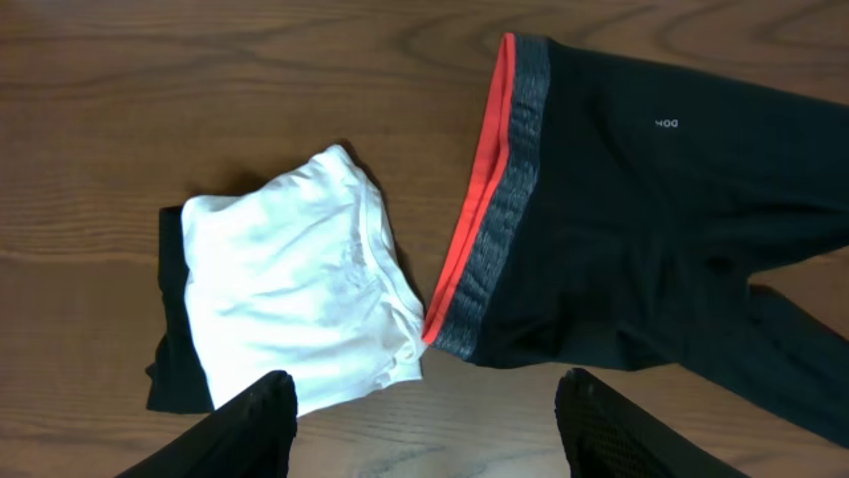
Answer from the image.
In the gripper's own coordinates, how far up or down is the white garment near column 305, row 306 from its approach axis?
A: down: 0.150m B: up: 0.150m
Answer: A
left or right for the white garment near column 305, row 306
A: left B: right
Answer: A
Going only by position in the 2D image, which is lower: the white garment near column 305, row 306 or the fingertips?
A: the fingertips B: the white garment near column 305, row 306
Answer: A
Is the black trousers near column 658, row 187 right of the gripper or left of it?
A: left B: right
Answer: B
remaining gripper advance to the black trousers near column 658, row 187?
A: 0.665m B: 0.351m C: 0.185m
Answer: B
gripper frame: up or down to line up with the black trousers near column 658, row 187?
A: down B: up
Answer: A
